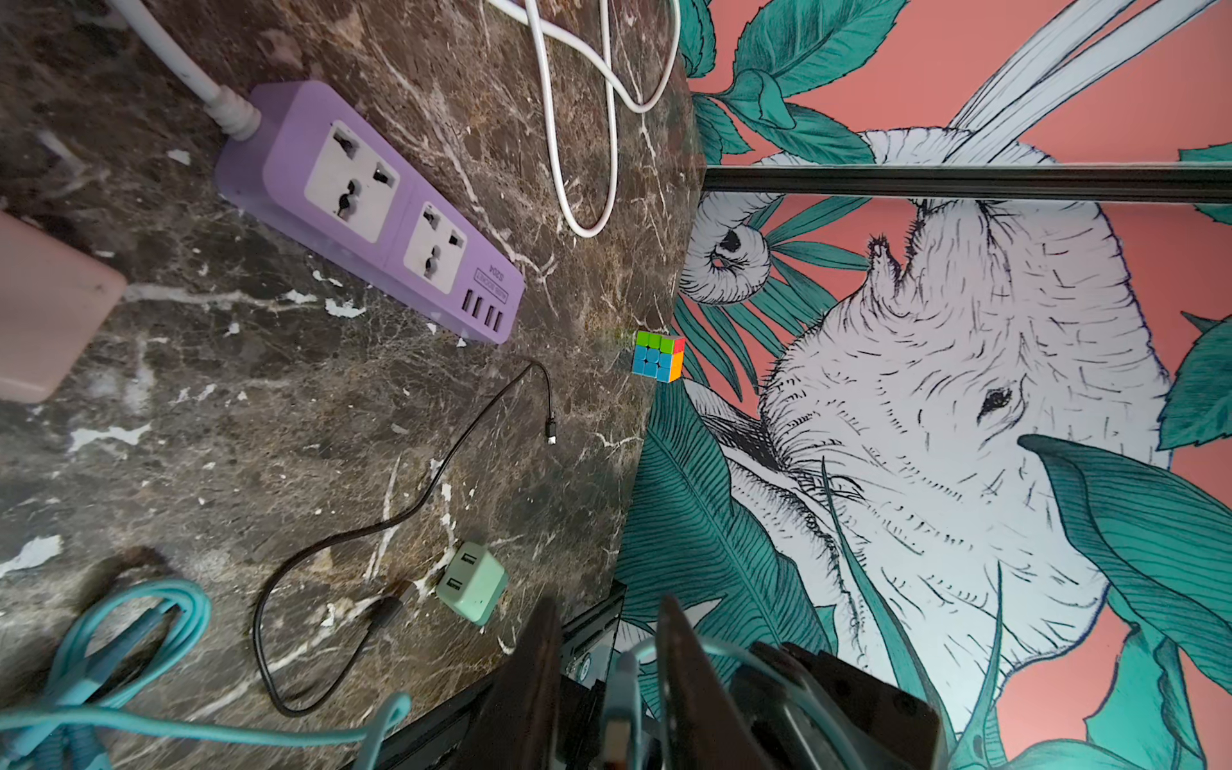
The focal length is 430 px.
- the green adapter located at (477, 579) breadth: 0.047 m.
